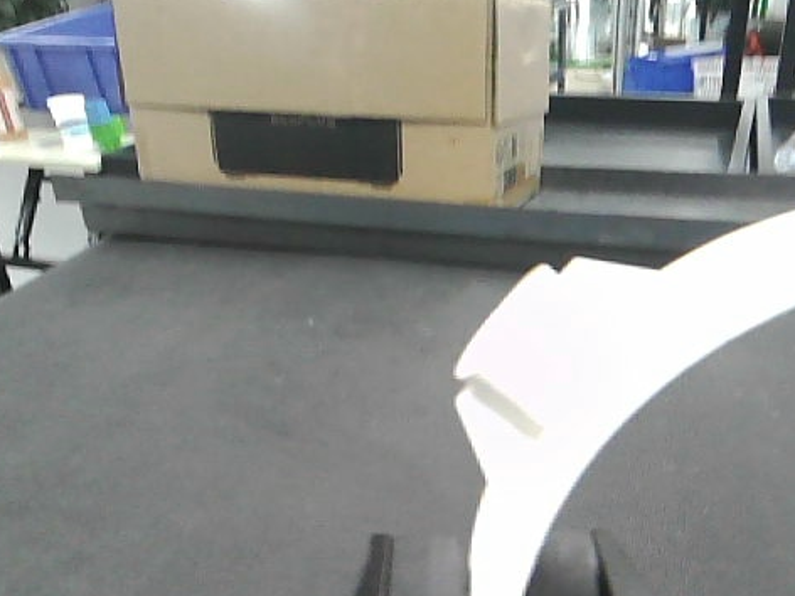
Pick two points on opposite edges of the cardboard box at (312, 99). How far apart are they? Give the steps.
Actual size ≈ 50.5 cm
Opposite edges: (128, 99), (548, 99)
Size in pixels = 548 − 128 = 420 px
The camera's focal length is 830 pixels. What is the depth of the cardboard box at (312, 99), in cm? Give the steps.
Distance from the camera = focal length × actual size ÷ size in pixels = 830 × 50.5 ÷ 420 = 99.8 cm
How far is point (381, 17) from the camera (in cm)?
88.3
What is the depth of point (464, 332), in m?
0.830
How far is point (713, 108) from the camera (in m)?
1.624
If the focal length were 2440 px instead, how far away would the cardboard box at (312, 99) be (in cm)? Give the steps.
Distance from the camera = focal length × actual size ÷ size in pixels = 2440 × 50.5 ÷ 420 = 293.4 cm
